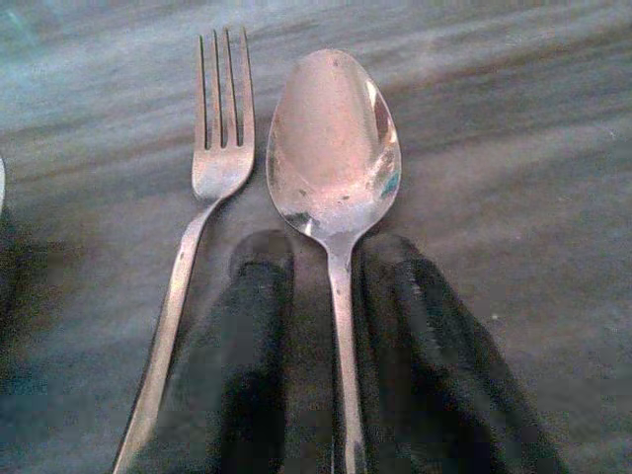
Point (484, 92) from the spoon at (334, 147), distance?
55 mm

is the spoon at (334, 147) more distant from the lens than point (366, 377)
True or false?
True

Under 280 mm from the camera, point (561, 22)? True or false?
True

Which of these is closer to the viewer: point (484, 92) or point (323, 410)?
Point (323, 410)

